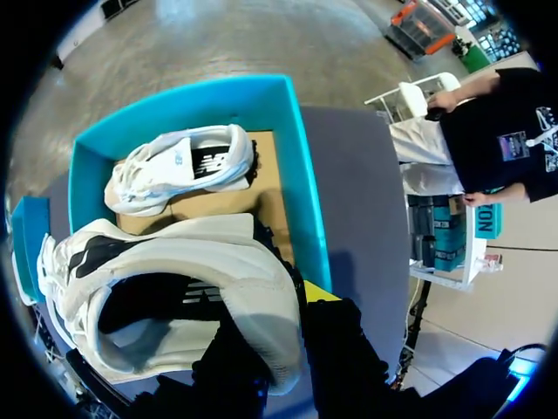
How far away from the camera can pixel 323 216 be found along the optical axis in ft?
1.165

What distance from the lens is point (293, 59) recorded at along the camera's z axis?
111.8 cm

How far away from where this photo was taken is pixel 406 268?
1.361ft

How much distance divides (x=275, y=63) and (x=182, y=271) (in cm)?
157.8

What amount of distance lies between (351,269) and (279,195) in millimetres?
218

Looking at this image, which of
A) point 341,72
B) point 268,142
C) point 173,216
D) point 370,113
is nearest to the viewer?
point 173,216

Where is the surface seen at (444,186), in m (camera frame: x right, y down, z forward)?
(0.669, -0.124, 0.590)

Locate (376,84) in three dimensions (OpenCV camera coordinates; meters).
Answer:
(0.842, -1.293, 1.337)

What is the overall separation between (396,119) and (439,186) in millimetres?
1158

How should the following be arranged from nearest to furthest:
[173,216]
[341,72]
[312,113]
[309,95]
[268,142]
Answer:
[173,216] → [268,142] → [312,113] → [309,95] → [341,72]

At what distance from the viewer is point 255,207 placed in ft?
1.043

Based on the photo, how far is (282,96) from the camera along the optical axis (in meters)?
0.212

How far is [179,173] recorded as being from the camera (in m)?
0.201

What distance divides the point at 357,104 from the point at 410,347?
260.3cm

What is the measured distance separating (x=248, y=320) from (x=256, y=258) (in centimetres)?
3.1

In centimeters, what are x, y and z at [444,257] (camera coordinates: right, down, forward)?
(105.1, 29.1, 91.2)

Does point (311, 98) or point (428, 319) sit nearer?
point (311, 98)

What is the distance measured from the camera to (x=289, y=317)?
73 millimetres

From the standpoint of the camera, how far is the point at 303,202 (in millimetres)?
225

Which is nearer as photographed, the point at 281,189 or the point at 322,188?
the point at 281,189

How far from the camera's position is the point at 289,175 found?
10.59 inches

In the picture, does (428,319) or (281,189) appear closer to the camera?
(281,189)

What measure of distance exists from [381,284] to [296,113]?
1.352 ft
